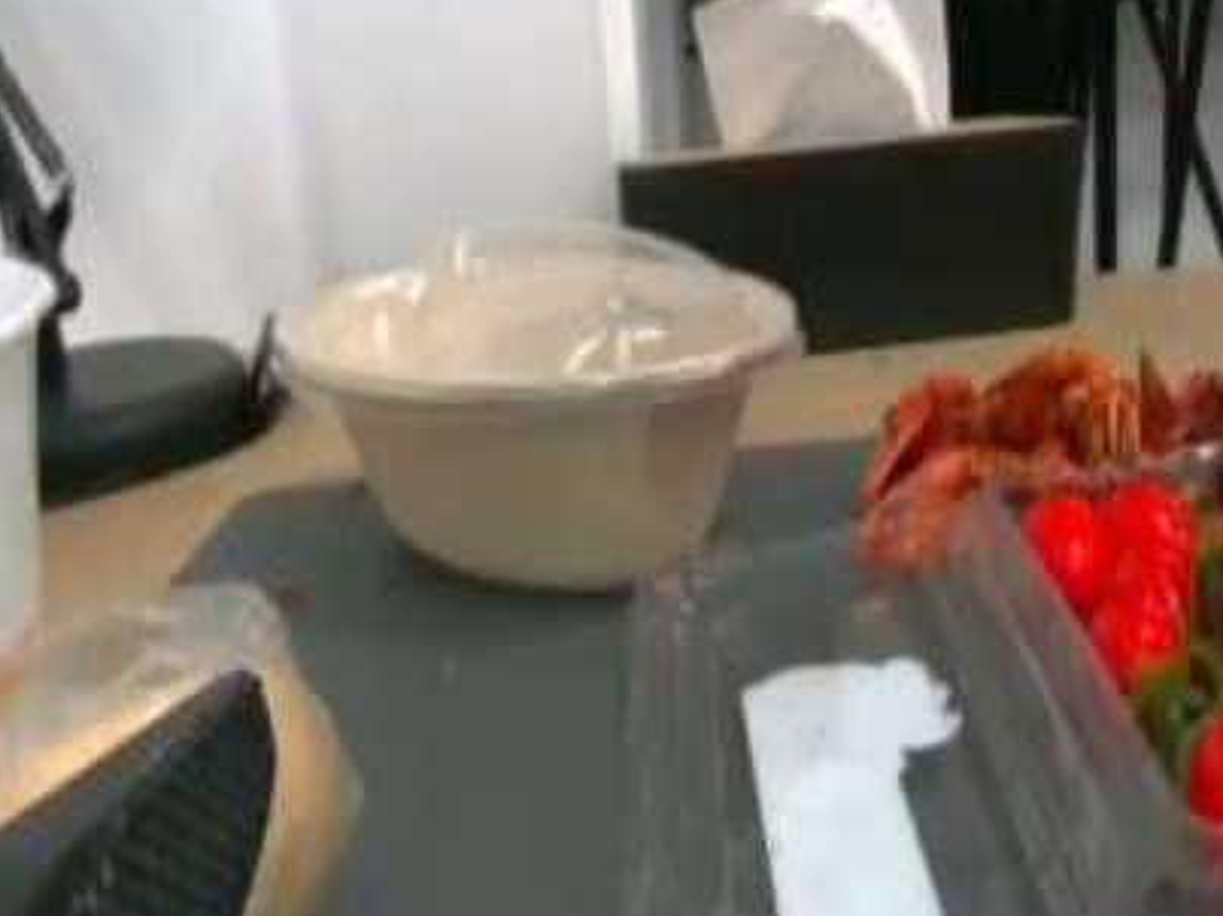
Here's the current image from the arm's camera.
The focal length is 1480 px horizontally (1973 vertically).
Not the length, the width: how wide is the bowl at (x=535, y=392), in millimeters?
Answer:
approximately 126mm
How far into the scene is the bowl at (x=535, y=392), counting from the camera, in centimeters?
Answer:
approximately 44.6cm
